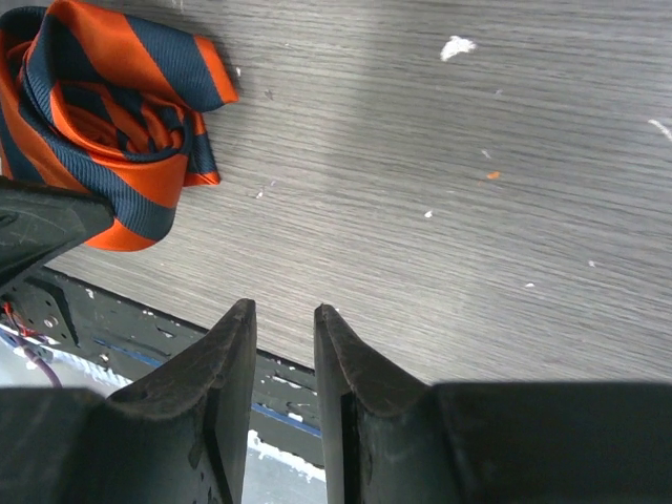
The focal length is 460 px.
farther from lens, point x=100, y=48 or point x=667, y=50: Point x=100, y=48
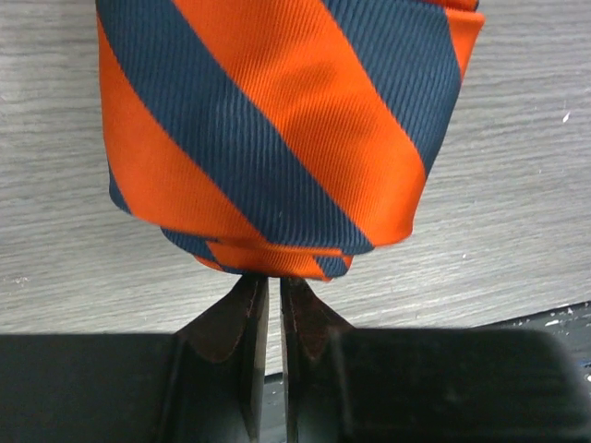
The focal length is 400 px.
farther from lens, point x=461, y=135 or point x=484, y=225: Point x=484, y=225
